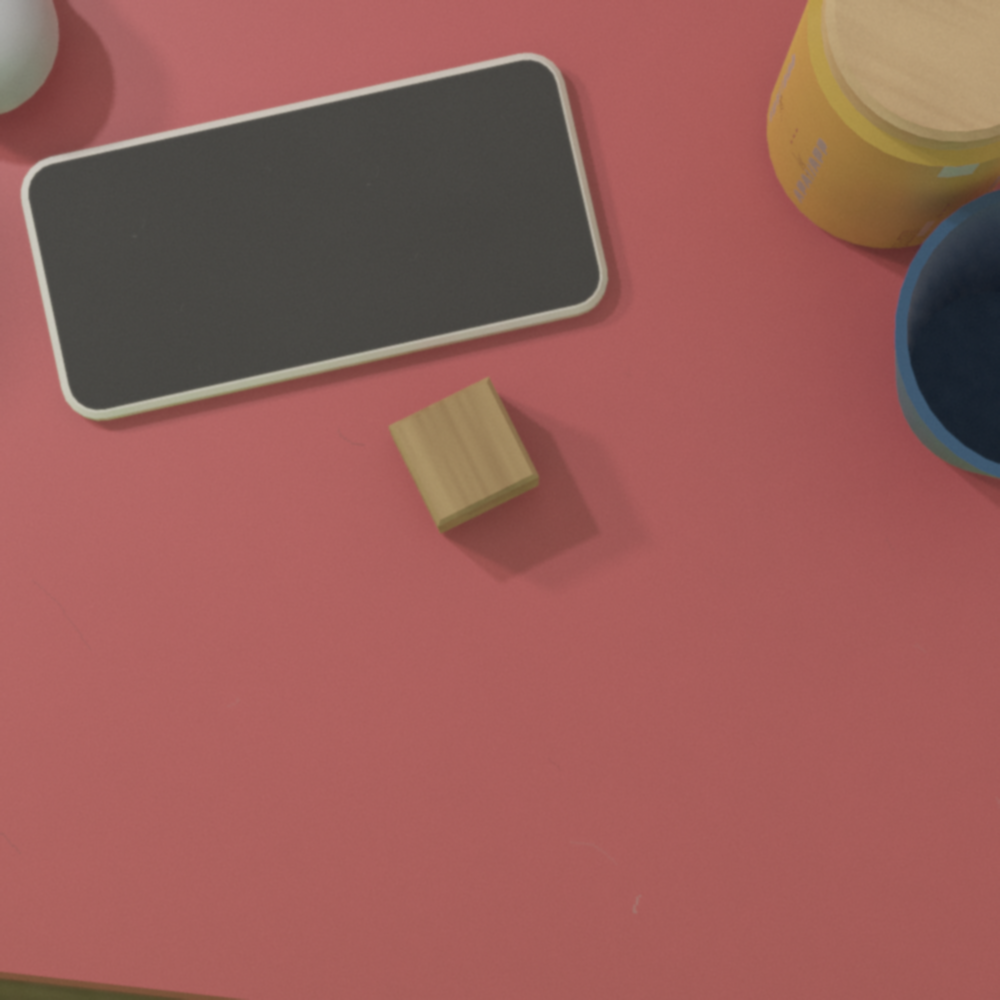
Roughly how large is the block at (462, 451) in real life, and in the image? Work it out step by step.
Physical size ≈ 3.1 cm
Opposite edges: (438, 401), (490, 508)
Apparent size = √((490 - 438)² + (508 - 401)²) = 119 px
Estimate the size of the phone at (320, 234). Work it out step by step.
Physical size ≈ 15.0 cm
Opposite edges: (42, 296), (585, 176)
Apparent size = √((585 - 42)² + (296 - 176)²) = 556 px
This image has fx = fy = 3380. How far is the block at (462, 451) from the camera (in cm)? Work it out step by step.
Distance from the camera = focal length · physical size / apparent size = 3380 · 3.1 / 119 = 88.1 cm
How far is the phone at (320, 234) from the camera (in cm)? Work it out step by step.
Distance from the camera = focal length · physical size / apparent size = 3380 · 15.0 / 556 = 91.2 cm
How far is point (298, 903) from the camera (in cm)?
90.8
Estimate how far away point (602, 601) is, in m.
0.915
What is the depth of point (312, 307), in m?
0.913
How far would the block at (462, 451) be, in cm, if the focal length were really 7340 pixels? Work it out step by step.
Distance from the camera = focal length · physical size / apparent size = 7340 · 3.1 / 119 = 191.2 cm
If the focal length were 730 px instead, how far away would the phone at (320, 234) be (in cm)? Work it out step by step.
Distance from the camera = focal length · physical size / apparent size = 730 · 15.0 / 556 = 19.7 cm
